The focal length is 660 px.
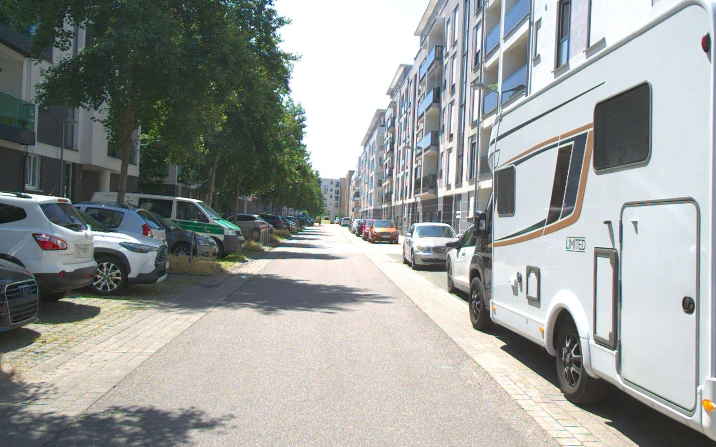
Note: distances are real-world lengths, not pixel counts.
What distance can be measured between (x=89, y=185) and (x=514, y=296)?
29.6 meters

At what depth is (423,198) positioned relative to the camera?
51700 mm

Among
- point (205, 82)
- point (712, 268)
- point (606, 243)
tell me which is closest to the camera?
point (712, 268)

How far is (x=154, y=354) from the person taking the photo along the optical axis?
23.8ft

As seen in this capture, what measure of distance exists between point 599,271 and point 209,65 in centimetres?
1276

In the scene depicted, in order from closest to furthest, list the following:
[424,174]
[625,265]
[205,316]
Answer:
[625,265], [205,316], [424,174]

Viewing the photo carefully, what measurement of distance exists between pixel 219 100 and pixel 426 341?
10.5 meters

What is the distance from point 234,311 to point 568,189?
21.1 ft

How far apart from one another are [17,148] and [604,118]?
2182 cm

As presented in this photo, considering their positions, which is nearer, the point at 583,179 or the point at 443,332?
the point at 583,179

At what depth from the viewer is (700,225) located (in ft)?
12.4

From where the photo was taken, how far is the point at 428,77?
48.6m

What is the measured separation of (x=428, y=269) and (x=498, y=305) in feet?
40.9

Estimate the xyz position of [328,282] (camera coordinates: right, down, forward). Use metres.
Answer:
(-0.70, 1.34, 15.60)

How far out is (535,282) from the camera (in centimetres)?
660

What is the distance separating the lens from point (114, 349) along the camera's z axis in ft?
24.9

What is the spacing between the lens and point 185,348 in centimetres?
752

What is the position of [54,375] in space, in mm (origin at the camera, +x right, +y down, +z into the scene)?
(-2873, 1376, 6287)

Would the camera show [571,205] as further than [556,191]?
No

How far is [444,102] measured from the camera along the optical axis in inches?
1725

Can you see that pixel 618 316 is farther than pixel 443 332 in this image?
No

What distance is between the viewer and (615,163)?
4.91 metres

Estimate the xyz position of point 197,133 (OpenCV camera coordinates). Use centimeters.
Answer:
(-486, -259, 2000)
